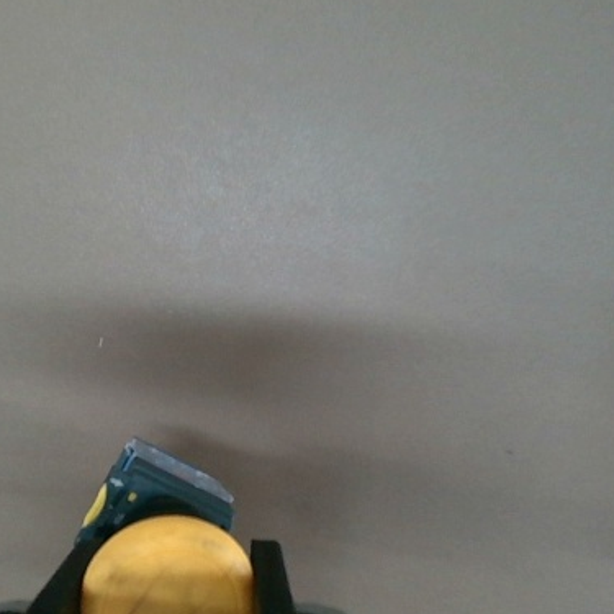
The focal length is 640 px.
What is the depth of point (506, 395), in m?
0.25
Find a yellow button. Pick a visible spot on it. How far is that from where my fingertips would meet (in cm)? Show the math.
Where the fingertips would meet: pixel (180, 578), depth ~ 16.4 cm
Yellow button: pixel (169, 600), depth ~ 13.0 cm
Forward = object depth - fingertip depth = 13.0 - 16.4 = -3.4 cm
Right of the fingertips ~ 0.0 cm
Down from the fingertips ~ -0.8 cm
Distance = sqrt(forward**2 + right**2 + down**2) = sqrt((-3.4)**2 + 0.0**2 + (-0.8)**2) = 3.5 cm
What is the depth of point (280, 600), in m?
0.13
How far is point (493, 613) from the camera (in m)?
0.26
